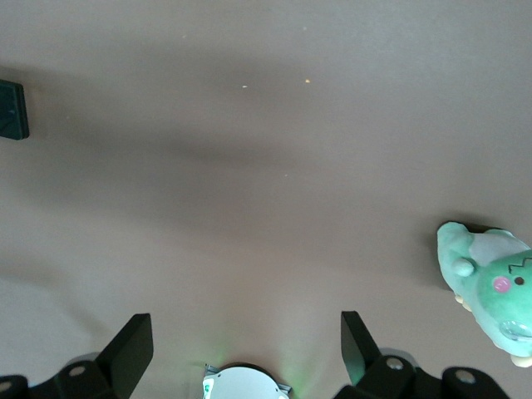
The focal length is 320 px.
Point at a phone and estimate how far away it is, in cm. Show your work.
Location: (12, 109)
Edge pixels: (14, 82), (14, 140)
Apparent size = 140 - 82 = 58 px
Actual size ≈ 8.5 cm
Distance = focal length · actual size / apparent size = 320 · 8.5 / 58 = 46.9 cm
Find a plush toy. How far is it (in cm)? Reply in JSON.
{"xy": [490, 283], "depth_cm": 35.6}
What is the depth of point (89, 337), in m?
0.69
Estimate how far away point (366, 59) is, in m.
0.40
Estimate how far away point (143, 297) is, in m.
0.62
